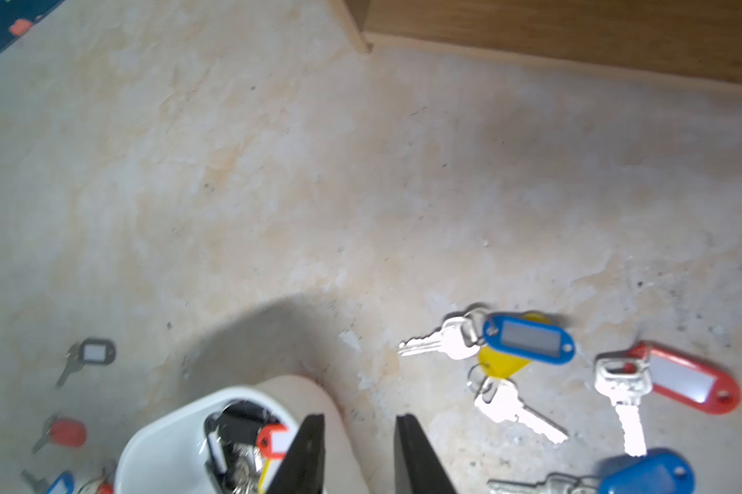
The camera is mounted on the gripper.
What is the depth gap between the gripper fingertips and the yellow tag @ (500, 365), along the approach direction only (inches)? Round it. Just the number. 3
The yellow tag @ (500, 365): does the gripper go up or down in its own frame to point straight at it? down
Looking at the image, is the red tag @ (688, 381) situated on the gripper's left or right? right
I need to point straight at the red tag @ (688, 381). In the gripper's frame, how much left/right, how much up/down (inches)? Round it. 7 to the right / 2 down
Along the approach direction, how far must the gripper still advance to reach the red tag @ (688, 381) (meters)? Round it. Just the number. 0.06
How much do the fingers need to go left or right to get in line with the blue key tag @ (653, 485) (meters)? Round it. 0.16 to the right
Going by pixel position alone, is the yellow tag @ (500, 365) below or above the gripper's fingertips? Above.
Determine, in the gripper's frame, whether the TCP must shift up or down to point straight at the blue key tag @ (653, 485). down
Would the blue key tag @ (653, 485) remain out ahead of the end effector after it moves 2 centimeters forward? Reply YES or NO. YES.
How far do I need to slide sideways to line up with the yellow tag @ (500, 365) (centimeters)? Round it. 9 to the right
